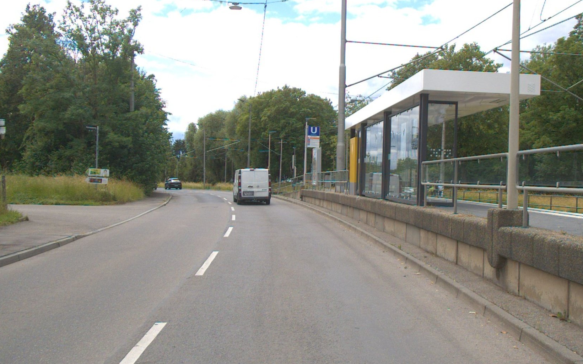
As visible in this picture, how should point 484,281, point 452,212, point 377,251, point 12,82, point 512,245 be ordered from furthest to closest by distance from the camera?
point 12,82
point 377,251
point 452,212
point 484,281
point 512,245

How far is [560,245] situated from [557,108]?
39506 mm

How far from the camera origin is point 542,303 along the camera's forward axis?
6215 millimetres

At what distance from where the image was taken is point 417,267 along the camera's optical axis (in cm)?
979

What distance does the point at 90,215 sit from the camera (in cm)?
2169

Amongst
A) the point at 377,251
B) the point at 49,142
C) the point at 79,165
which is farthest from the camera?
the point at 49,142

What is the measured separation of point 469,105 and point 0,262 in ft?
34.1

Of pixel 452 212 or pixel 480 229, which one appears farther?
pixel 452 212

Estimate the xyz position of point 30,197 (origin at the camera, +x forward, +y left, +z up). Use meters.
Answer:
(27.23, 12.14, -0.70)

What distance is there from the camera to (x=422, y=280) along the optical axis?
28.1 feet

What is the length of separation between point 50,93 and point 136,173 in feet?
30.3

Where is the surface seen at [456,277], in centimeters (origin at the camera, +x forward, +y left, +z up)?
(814, -237, -131)

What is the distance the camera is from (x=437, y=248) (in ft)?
34.1

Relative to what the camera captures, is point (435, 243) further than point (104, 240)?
No

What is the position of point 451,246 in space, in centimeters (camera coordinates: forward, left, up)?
(955, -270, -104)

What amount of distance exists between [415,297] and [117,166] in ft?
112

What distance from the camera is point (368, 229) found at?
15.8 m

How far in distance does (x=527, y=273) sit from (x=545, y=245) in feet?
2.72

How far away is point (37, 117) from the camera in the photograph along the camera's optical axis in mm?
41800

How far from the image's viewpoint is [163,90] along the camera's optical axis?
4974cm

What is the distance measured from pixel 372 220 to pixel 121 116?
2566 cm

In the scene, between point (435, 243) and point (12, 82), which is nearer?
point (435, 243)

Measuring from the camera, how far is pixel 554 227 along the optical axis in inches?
277
